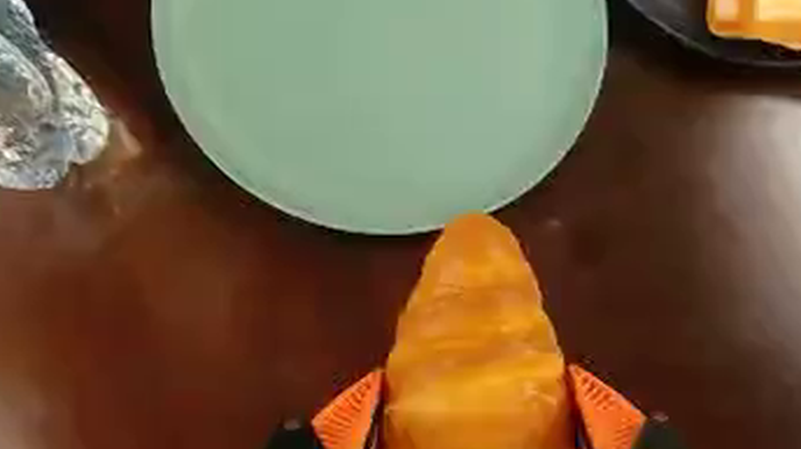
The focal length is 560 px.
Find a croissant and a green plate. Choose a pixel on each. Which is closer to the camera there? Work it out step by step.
Croissant: at (476, 447), depth ~ 16.6 cm
Green plate: at (383, 29), depth ~ 32.8 cm
Compare the depths: 16.6 < 32.8
Closer: croissant
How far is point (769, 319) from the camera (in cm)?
33.6
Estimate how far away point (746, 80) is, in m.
0.352
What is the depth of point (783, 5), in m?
0.308
